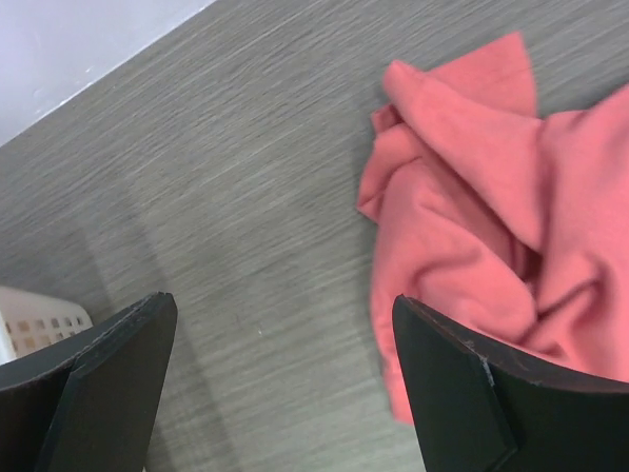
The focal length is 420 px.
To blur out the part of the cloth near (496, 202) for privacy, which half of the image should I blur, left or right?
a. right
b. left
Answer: a. right
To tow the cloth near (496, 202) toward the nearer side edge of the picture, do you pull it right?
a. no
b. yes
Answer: b. yes
